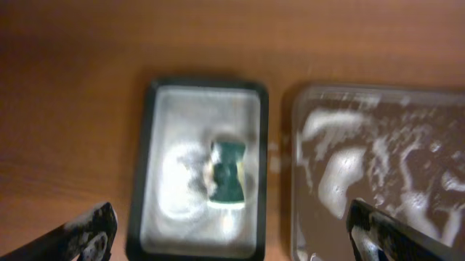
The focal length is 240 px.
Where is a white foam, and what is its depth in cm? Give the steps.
Pixel: (344, 167)
Edge pixels: (326, 207), (356, 148)
Span in pixels = sqrt((356 - 326)^2 + (207 - 148)^2) = 66 px
Real span: about 10.8 cm
Distance from the camera = focal length * real span / span in pixels = 240 * 10.8 / 66 = 39.3 cm
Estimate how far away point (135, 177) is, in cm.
34.0
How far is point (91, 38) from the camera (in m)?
0.420
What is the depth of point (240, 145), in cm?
35.0
